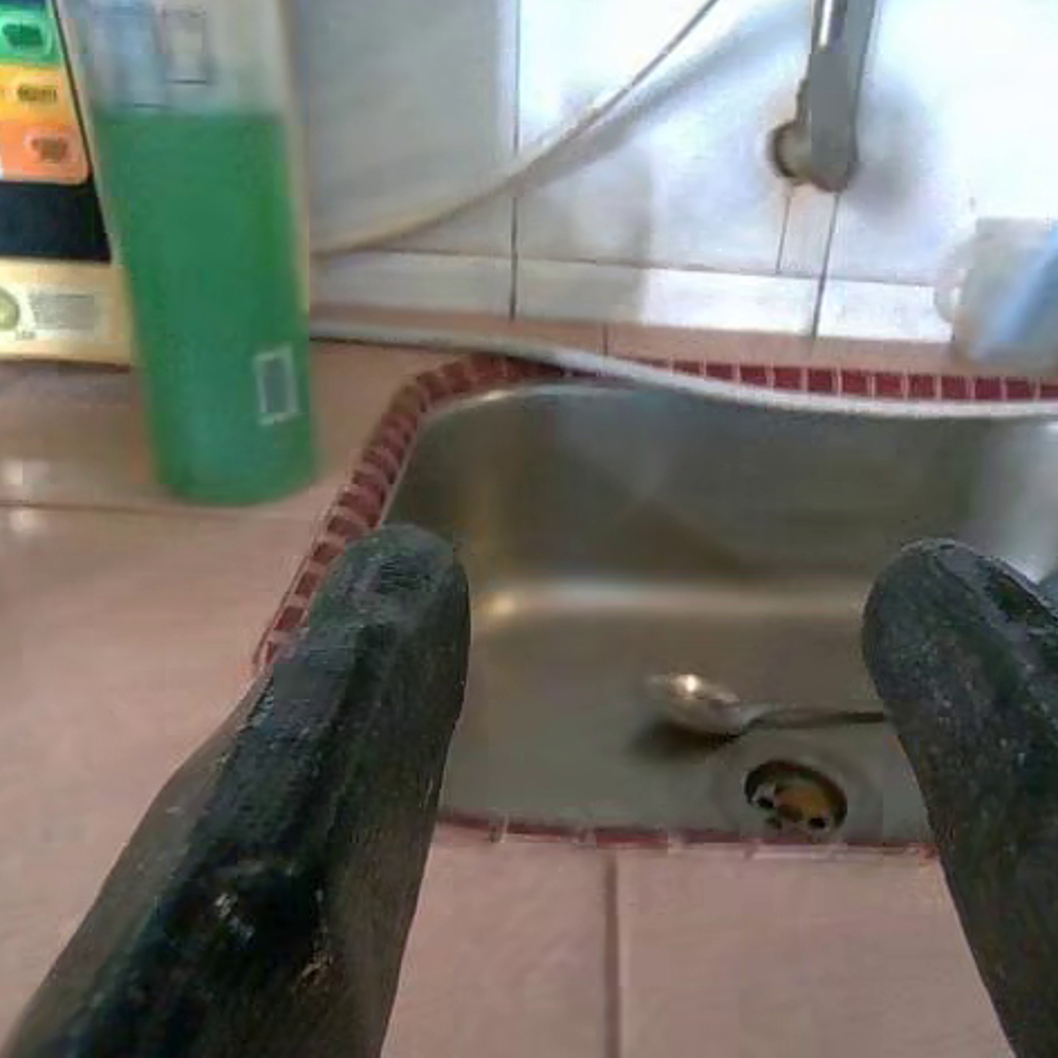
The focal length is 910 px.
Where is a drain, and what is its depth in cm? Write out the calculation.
Pixel: (792, 799)
Endpoints: (745, 789), (845, 805)
Apparent size = √((845 - 745)² + (805 - 789)²) = 101 px
True size ≈ 5.0 cm
Distance from the camera = focal length × true size / apparent size = 910 × 5.0 / 101 = 45.0 cm
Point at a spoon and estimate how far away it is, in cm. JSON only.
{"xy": [722, 704], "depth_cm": 49.1}
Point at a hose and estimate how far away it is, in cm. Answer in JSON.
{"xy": [550, 146], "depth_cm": 51.0}
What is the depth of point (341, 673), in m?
0.07
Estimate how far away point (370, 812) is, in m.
0.07
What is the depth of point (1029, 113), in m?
0.52
